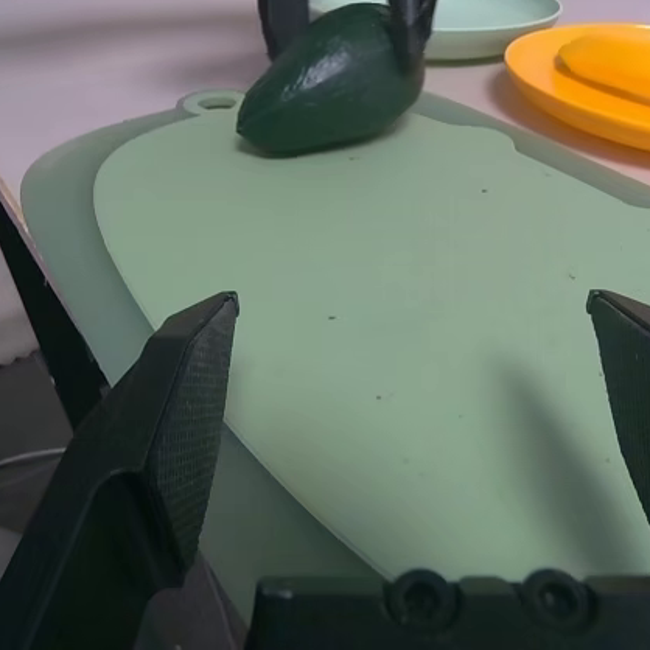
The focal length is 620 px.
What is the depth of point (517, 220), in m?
0.240
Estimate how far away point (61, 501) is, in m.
0.074
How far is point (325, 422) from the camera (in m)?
0.158
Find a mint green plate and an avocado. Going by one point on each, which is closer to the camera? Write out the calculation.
Mint green plate: at (484, 13), depth ≈ 46.4 cm
Avocado: at (335, 89), depth ≈ 26.4 cm
Comparison: 26.4 < 46.4
Answer: avocado
